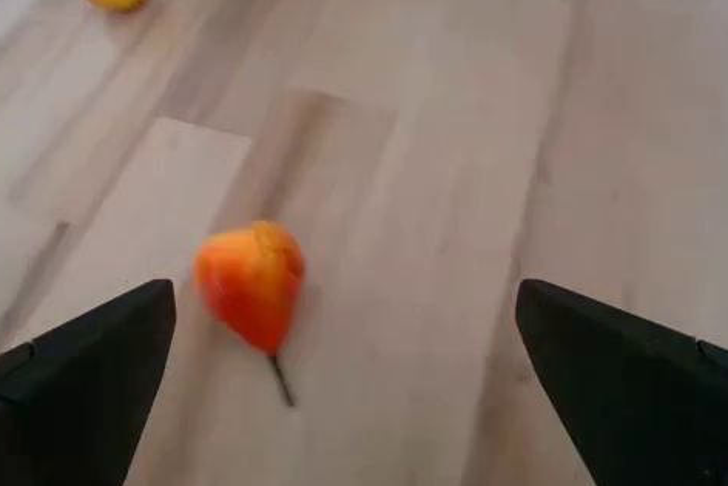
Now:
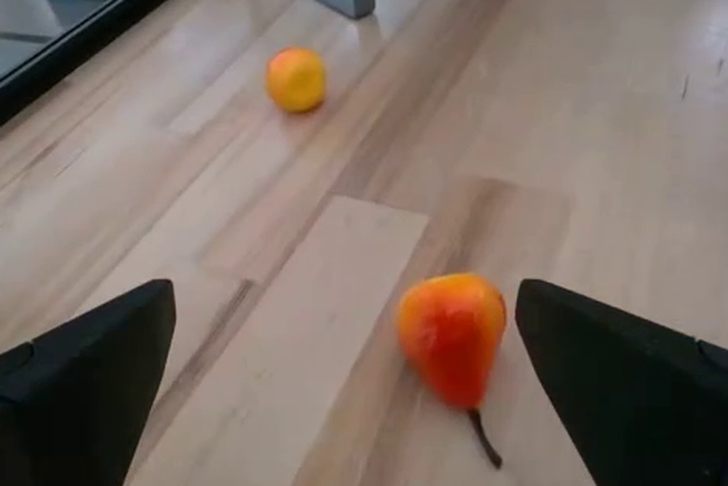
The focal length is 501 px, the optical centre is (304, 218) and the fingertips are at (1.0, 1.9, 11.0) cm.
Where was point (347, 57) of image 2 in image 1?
out of view
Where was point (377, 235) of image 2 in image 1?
[199, 163]
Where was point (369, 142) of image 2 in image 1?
[198, 48]
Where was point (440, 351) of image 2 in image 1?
[238, 303]
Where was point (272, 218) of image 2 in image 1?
[91, 145]
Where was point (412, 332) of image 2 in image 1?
[211, 284]
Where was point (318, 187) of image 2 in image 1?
[141, 105]
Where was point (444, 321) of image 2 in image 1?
[240, 274]
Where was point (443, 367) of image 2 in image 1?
[242, 317]
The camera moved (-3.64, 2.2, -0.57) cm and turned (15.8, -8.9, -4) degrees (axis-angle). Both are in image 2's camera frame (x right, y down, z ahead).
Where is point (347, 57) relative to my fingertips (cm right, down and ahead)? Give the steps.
Same point in image 1: out of view, so can't triangulate
Depth by eye ≈ 28.1 cm
Right of the camera = (x - centre x) * depth / focal length = (347 - 304) * 28.1 / 501 = 2.4 cm
Down from the camera = (y - centre y) * depth / focal length = (57 - 218) * 28.1 / 501 = -9.0 cm
Offset = (right, down, depth) - fingertips = (2.4, -9.0, 28.1) - (1.0, 1.9, 11.0) = (1.4, -10.9, 17.1) cm
Between the fingers? no
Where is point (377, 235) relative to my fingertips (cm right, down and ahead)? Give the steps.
Same point in image 1: (199, 163)
Lens distortion: small
With the camera's turn undone = (199, 163) rotated by (-15.8, 8.9, 4) degrees = (277, 298)
Shift in x = 277 - 377 = -100 px
Pixels from centre = 277 - 304 = -27 px
Depth = (focal length * move right - pixels from centre * move ahead) / shift = (501 * (-3.64) - (-27) * (-0.57)) / (-100) = (-1823.64 - 15.39) / (-100) = -1839.03 / (-100) = 18.4 cm
Right of the camera = (x - centre x) * depth / focal length = (377 - 304) * 18.4 / 501 = 2.7 cm
Down from the camera = (y - centre y) * depth / focal length = (235 - 218) * 18.4 / 501 = 0.6 cm
Offset = (right, down, depth) - fingertips = (2.7, 0.6, 18.4) - (1.0, 1.9, 11.0) = (1.7, -1.3, 7.4) cm
Between the fingers? no
